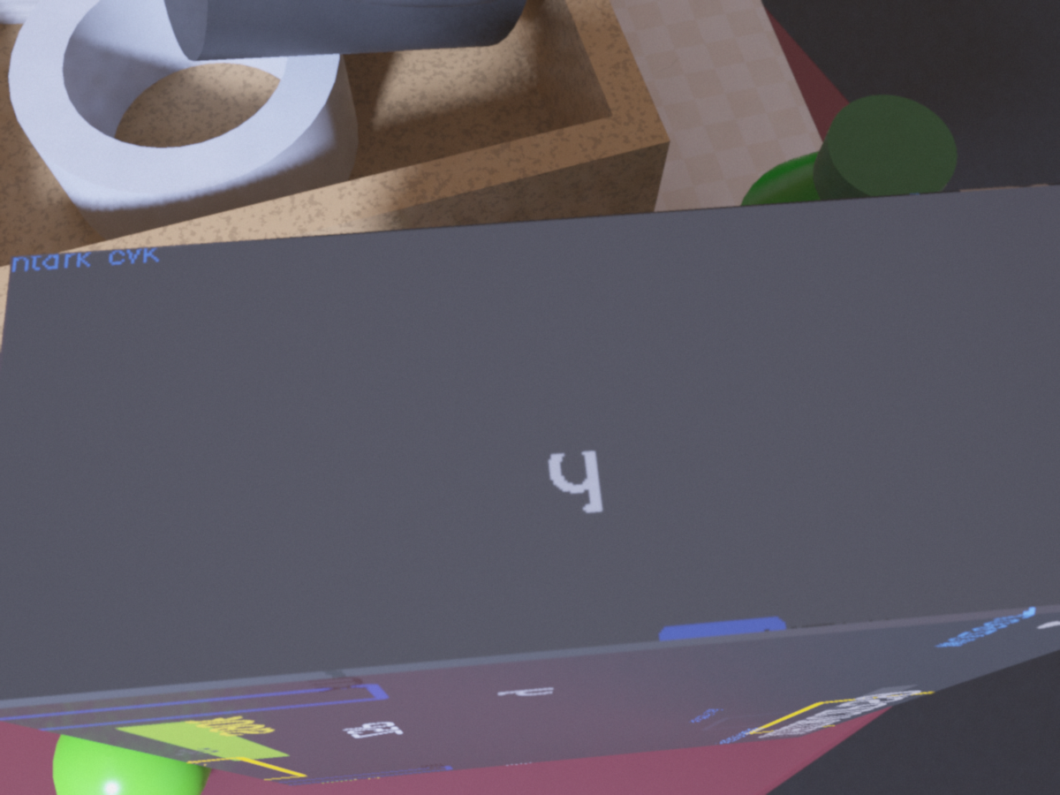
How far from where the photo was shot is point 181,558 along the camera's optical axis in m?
0.133

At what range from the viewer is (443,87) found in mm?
413

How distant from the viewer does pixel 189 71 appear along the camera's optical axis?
1.359 feet

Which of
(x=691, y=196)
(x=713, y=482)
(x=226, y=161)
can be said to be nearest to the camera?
(x=713, y=482)

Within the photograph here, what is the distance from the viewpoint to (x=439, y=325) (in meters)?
0.146

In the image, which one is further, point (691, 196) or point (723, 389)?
point (691, 196)

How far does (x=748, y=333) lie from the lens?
0.147 meters

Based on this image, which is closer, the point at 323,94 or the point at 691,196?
the point at 323,94

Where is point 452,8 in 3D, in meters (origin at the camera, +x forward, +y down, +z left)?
(0.326, -0.121, 0.024)

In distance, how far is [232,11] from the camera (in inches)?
11.62

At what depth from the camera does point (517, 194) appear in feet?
1.048

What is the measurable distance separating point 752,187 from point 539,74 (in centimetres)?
14.7

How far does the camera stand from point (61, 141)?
1.126 feet

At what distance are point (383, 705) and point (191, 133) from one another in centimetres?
30.6

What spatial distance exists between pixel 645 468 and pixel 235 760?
132mm

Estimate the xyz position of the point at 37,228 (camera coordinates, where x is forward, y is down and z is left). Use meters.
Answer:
(0.386, -0.062, 0.181)

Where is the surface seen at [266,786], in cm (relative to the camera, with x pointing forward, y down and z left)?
(31.8, 11.8, 8.0)

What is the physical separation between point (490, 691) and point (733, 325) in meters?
0.064

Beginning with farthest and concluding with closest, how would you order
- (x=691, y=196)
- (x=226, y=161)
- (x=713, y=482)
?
(x=691, y=196) → (x=226, y=161) → (x=713, y=482)

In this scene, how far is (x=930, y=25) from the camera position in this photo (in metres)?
1.447

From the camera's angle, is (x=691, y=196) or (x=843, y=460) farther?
(x=691, y=196)

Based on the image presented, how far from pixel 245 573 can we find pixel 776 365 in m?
0.076

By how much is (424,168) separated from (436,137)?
0.317 ft
